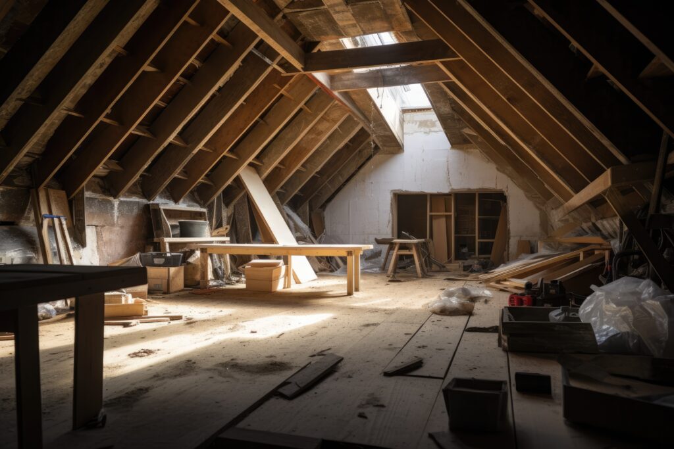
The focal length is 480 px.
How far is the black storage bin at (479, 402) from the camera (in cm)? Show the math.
Opposite edges: (444, 402), (508, 402)
Physical span ≈ 24.1 cm
Span in the image = 508 − 444 = 64 px
Depth = focal length × physical span / span in the image = 480 × 24.1 / 64 = 180.8 cm
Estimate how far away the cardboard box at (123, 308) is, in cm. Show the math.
Opposite edges: (104, 310), (146, 307)
Physical span ≈ 38.3 cm
Span in the image = √((146 − 104)² + (310 − 307)²) = 42 px
Depth = focal length × physical span / span in the image = 480 × 38.3 / 42 = 437.7 cm
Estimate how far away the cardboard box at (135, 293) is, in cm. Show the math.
Opposite edges: (124, 290), (148, 290)
Physical span ≈ 26.6 cm
Span in the image = 148 − 124 = 24 px
Depth = focal length × physical span / span in the image = 480 × 26.6 / 24 = 532.0 cm
